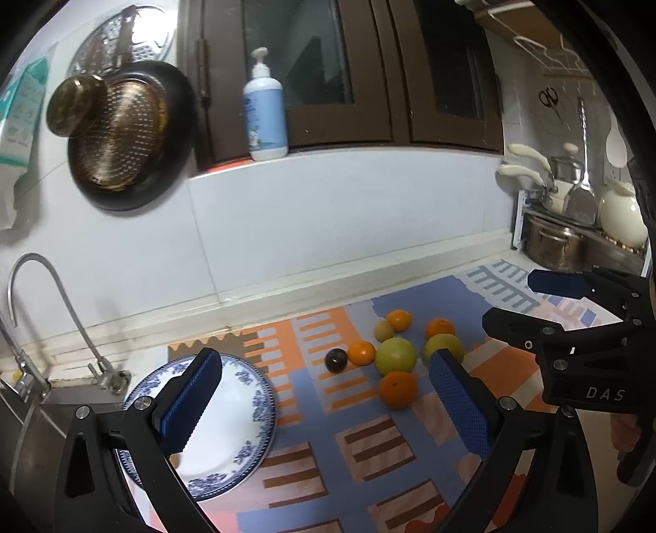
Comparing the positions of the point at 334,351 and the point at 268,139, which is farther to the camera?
the point at 268,139

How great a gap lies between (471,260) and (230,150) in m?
0.547

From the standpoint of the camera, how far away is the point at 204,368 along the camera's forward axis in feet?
0.299

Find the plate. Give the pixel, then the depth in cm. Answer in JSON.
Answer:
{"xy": [240, 410], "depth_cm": 24.6}

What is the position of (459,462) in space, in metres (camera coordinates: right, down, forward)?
(0.125, 0.171, 0.162)

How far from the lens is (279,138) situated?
1.069ft

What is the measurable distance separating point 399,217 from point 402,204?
0.025 meters

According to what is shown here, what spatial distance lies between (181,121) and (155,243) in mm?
183

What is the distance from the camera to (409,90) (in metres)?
0.390

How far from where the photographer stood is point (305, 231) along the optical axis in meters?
0.389

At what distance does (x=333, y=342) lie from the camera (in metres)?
0.348

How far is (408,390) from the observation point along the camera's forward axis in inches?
8.84

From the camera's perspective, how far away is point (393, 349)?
26.6cm

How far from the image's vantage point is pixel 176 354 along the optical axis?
1.099 ft

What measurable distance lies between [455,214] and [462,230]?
0.048 meters

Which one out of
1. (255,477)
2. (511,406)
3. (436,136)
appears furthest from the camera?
(436,136)

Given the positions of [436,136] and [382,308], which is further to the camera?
[436,136]

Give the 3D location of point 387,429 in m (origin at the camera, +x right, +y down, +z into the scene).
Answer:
(0.063, 0.152, 0.215)

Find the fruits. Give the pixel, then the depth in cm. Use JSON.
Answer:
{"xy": [394, 353], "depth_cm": 26.4}
